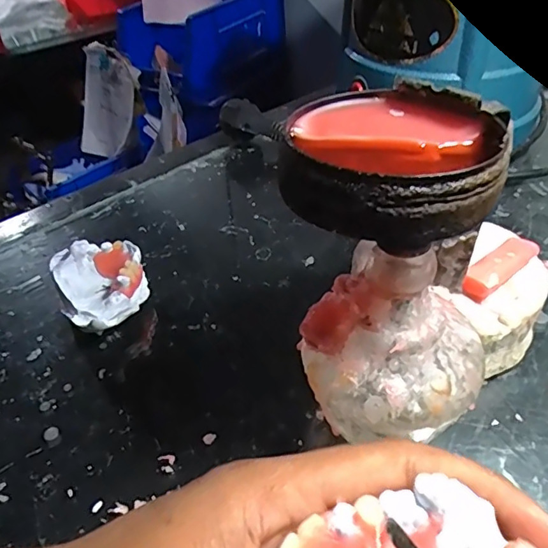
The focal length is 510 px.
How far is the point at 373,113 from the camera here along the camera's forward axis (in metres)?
0.194

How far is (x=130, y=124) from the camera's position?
0.643 m

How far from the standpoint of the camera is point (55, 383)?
267 mm

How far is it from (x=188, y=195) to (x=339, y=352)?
23.8 centimetres

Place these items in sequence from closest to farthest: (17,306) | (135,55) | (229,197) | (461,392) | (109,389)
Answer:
(461,392)
(109,389)
(17,306)
(229,197)
(135,55)

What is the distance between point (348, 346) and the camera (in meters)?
0.201

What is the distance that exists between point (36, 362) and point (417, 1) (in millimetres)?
329

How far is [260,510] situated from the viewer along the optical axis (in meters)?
0.129

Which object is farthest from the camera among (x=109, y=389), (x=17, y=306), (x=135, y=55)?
(x=135, y=55)

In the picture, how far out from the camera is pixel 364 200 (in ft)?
0.477

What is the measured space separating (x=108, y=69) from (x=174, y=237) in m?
0.382

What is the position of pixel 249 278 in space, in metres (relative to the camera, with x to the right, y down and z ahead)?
(-0.016, 0.003, 0.325)

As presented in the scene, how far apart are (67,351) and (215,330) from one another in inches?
3.24

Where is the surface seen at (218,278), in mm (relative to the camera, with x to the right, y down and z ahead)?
(-35, 3, 325)

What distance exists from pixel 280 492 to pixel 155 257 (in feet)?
0.780

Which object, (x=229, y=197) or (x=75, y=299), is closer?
(x=75, y=299)

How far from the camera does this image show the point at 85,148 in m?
0.704

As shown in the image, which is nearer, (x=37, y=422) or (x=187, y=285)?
(x=37, y=422)

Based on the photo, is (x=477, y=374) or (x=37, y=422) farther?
(x=37, y=422)

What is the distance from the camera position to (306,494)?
0.435 ft

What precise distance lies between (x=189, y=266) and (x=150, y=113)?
44.0 cm

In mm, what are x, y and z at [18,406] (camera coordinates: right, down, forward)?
(-129, 67, 257)

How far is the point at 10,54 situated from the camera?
0.746 m
